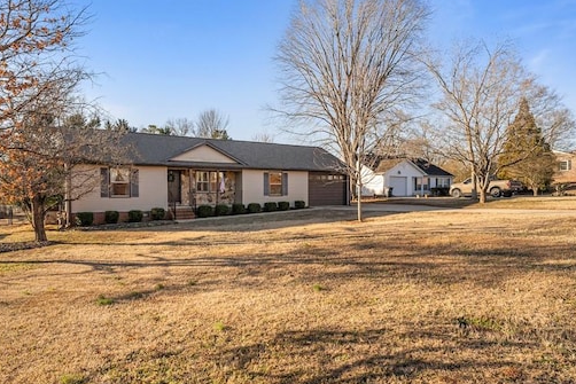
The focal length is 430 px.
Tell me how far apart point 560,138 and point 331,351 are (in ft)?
93.8

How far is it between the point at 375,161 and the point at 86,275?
40.9 feet

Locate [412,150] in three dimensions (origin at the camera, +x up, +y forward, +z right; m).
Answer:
(2.04, 21.17, 6.13)

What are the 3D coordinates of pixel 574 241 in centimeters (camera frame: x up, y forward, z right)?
(-103, 910, 603)

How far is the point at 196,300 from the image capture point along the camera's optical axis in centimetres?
638

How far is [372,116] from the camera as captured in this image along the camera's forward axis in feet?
53.0

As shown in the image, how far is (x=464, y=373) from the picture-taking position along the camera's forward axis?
12.5 ft

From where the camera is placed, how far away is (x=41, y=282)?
26.7 feet

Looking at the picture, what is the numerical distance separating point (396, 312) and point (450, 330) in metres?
0.75

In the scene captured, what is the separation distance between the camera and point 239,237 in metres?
12.8

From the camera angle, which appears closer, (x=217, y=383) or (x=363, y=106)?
(x=217, y=383)

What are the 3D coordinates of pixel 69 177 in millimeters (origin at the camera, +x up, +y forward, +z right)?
(535, 15328, -7660)

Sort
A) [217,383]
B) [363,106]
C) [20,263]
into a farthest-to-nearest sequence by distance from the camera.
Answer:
[363,106] → [20,263] → [217,383]

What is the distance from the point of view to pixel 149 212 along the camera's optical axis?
20410 mm

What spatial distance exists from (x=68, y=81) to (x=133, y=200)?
11792mm

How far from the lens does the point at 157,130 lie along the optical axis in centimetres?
3728

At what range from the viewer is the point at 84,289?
294 inches

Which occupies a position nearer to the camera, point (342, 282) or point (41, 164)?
point (342, 282)

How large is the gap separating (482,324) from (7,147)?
7.43m

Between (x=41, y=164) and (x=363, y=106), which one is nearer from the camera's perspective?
(x=41, y=164)

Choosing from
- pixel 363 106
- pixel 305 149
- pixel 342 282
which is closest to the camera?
pixel 342 282

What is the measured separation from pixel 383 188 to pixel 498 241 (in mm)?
32468

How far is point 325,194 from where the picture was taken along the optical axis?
28.1m
